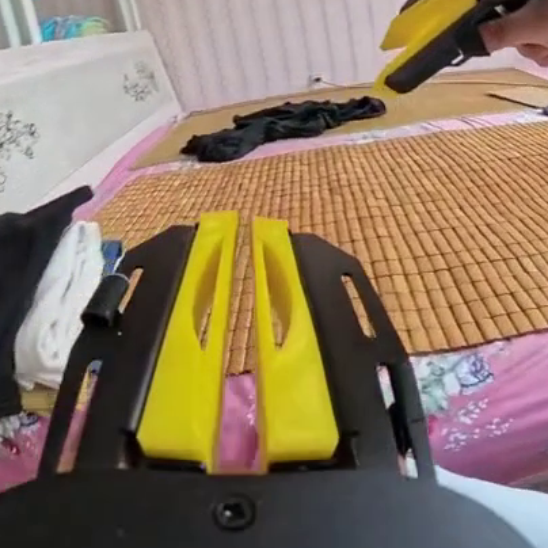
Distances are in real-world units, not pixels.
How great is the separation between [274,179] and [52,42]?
3.382 ft

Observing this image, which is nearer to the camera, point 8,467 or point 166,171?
point 8,467

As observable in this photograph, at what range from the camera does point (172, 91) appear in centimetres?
222.2

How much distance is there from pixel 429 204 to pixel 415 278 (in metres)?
0.282

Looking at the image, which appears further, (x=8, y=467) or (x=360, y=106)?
(x=360, y=106)

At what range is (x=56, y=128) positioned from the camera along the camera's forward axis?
113.7 centimetres

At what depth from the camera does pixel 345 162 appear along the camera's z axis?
3.662 ft

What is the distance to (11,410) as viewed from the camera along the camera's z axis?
508 millimetres

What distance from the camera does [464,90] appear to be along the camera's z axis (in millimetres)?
1611

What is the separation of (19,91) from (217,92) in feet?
4.950

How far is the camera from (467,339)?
50.6 cm

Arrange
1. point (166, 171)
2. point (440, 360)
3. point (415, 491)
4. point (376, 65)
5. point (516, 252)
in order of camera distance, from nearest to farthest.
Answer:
point (415, 491), point (440, 360), point (516, 252), point (166, 171), point (376, 65)

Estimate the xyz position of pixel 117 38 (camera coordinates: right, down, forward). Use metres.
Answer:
(-0.805, -1.186, 1.602)

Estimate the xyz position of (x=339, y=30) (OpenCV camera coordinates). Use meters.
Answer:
(0.424, -1.454, 1.988)

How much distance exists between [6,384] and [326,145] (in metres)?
1.183

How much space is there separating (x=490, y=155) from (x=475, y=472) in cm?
87.9

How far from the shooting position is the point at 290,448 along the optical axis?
67 millimetres

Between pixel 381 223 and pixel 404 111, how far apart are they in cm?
93.9

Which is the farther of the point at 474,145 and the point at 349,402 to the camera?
the point at 474,145

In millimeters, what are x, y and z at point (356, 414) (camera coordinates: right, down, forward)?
(16, 27, 71)

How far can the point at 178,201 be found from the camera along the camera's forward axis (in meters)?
1.118

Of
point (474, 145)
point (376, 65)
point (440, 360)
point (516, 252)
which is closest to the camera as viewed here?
point (440, 360)

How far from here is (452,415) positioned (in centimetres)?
44.2
